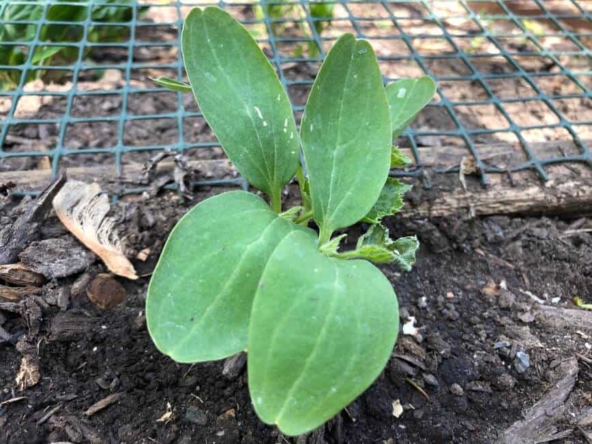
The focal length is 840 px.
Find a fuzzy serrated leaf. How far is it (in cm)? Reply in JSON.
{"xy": [387, 244], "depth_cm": 22.5}
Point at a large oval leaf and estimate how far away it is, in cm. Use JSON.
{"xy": [345, 136], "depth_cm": 22.0}
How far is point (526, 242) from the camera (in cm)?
29.5
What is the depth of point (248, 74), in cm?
22.5
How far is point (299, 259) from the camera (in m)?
0.193
